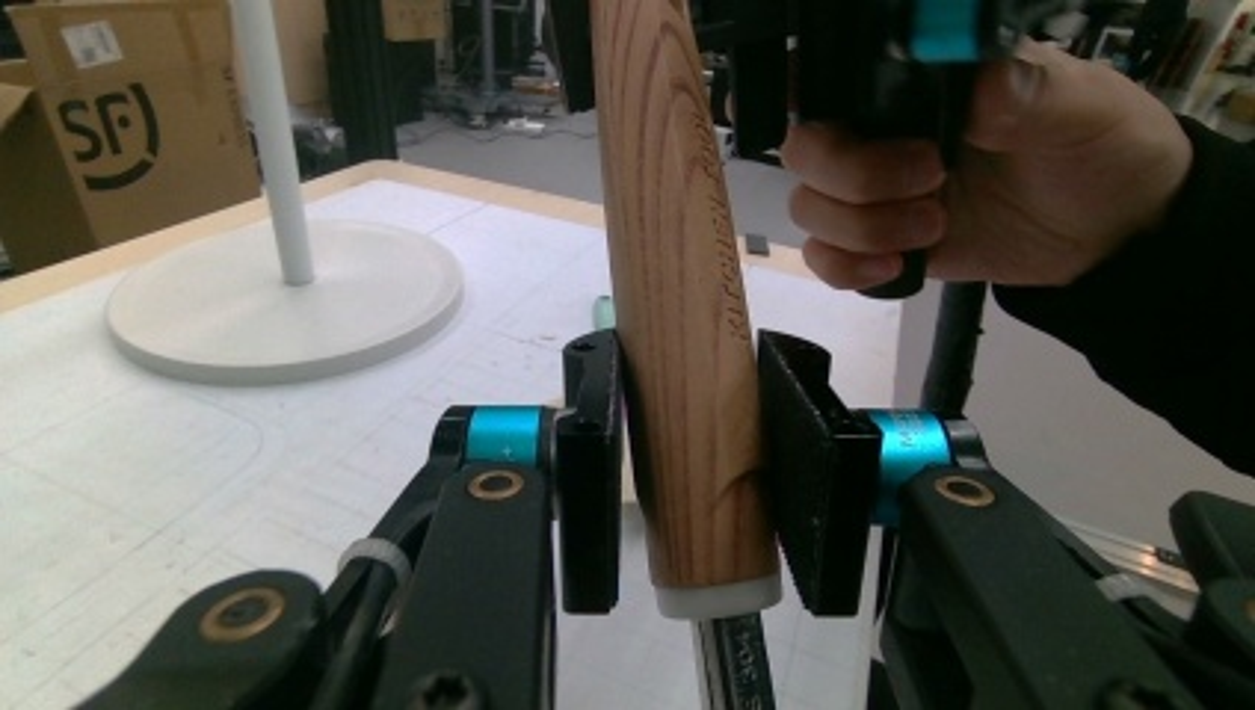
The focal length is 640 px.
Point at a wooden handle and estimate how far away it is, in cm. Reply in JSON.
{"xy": [667, 220], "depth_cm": 8.4}
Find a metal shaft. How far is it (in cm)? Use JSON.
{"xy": [729, 670], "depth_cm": 7.6}
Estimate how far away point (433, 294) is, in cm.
42.0
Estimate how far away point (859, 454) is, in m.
0.068
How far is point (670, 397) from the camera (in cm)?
7.9
